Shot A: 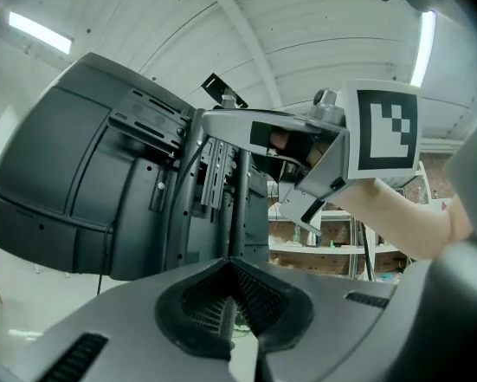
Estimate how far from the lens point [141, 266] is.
Roughly 23.7 centimetres.
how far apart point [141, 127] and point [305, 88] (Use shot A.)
Roughly 200.6 centimetres.
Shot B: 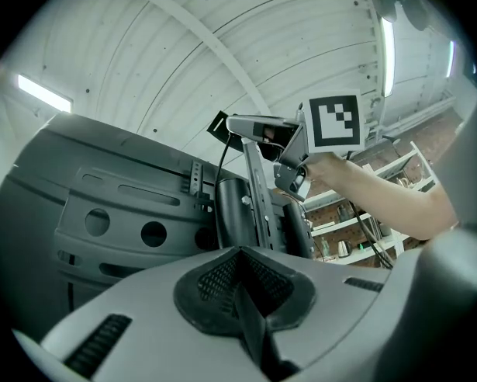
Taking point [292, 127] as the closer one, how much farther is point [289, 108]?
Roughly 121.1 centimetres.
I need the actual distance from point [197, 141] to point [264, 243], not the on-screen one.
Roughly 186.5 centimetres.
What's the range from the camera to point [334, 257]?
Roughly 112.2 centimetres.
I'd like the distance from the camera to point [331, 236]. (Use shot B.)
Roughly 158.3 centimetres.
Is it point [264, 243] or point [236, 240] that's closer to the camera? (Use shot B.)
Point [236, 240].
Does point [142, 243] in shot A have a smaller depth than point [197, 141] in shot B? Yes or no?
Yes.
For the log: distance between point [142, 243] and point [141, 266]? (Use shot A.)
Roughly 5.6 centimetres.
